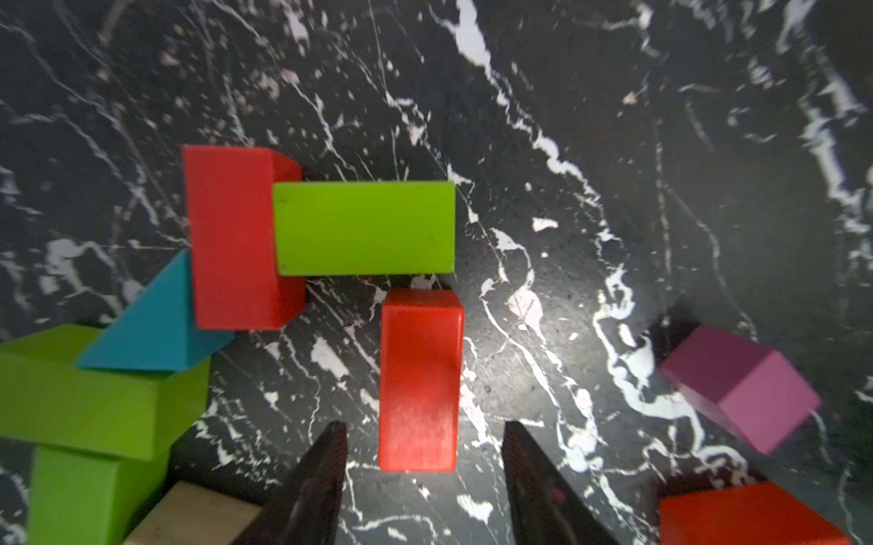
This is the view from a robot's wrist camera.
The length of the green bar at (356, 228) is about 2 in.
From the lens, the teal triangle is about 4 in away.
In this image, the depth of the red block at (423, 314) is roughly 4 in.
